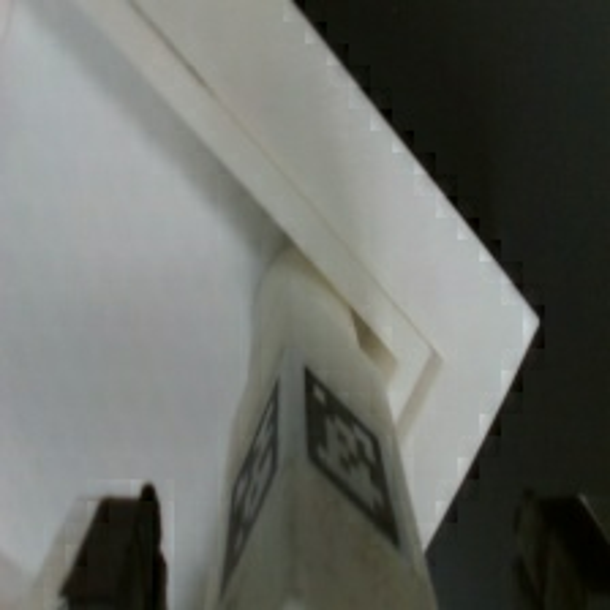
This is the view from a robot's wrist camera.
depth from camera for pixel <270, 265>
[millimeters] 136 mm.
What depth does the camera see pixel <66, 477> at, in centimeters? 14.9 cm or so.
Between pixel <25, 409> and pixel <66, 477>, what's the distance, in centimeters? ~1.8 cm
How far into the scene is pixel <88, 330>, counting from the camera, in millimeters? Roughly 139 mm from the viewpoint.
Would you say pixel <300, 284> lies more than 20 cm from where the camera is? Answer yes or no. no
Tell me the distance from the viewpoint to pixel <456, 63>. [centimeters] It's 13.1 cm away.
